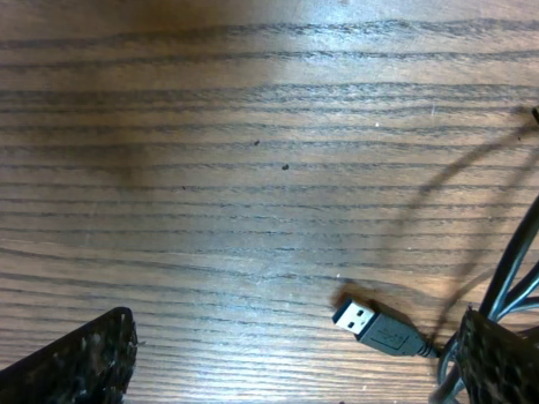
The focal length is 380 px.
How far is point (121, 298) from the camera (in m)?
0.134
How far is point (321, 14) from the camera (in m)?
0.107
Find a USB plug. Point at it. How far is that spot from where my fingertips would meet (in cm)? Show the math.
Where the fingertips would meet: at (297, 329), depth: about 9.5 cm
USB plug: at (383, 329), depth: about 14.9 cm
Ahead = object depth - fingertip depth = 14.9 - 9.5 = 5.4 cm
Right of the fingertips: about 3.4 cm
Down from the fingertips: about 1.9 cm
Total distance = sqrt(ahead^2 + right^2 + down^2) = sqrt(5.4^2 + 3.4^2 + 1.9^2) = 6.7 cm
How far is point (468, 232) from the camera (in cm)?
14.4
